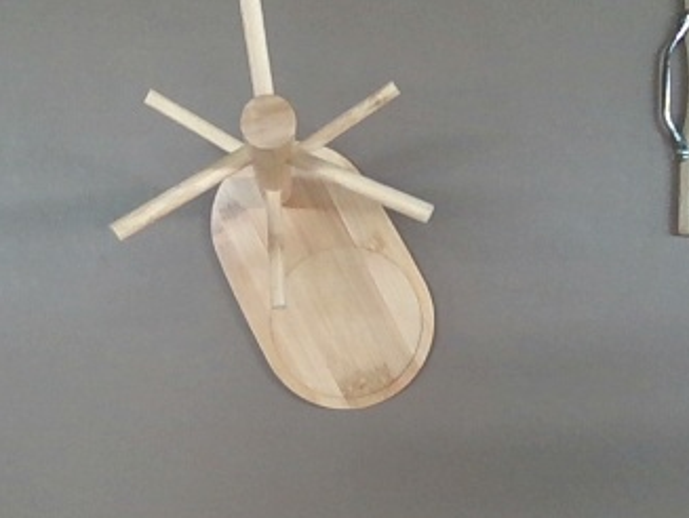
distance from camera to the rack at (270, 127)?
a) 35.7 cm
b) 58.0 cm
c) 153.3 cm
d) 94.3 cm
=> a) 35.7 cm
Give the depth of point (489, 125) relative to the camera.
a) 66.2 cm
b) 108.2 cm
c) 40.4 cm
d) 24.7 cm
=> a) 66.2 cm
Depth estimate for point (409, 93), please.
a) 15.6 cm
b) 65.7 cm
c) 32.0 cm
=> b) 65.7 cm
